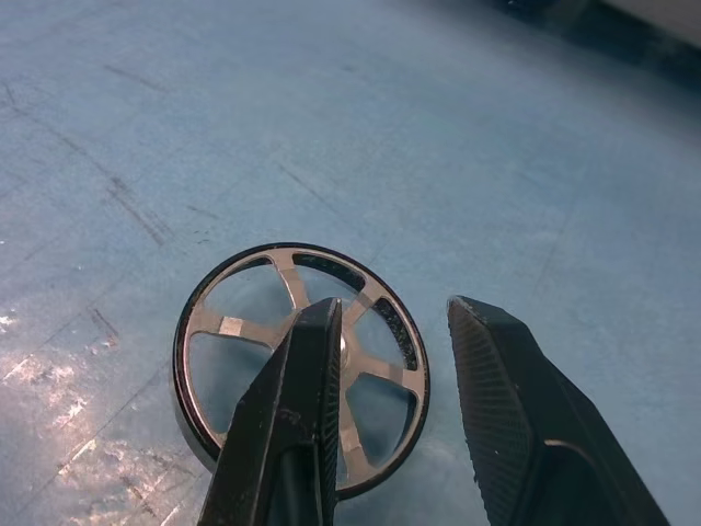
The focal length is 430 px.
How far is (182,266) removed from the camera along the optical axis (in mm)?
157

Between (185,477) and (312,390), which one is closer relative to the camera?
(312,390)

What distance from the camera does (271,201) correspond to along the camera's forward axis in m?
0.188

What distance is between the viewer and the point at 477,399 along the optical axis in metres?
0.082

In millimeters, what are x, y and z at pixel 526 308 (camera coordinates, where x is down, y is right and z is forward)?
(19, 82, 194)

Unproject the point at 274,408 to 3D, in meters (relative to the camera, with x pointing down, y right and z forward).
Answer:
(0.022, -0.011, 0.066)

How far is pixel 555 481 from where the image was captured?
0.062 meters

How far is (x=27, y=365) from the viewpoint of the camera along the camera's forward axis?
5.08 inches

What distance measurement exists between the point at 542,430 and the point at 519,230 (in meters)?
0.178

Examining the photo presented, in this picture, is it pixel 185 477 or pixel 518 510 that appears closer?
pixel 518 510

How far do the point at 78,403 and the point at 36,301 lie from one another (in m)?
0.038

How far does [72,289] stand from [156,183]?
0.182 ft

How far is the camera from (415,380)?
0.435 feet

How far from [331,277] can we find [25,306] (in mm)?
101

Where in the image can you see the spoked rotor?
[292,283]

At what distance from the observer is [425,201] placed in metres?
0.215

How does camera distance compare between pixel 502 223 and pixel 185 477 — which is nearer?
pixel 185 477

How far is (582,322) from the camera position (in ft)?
0.654
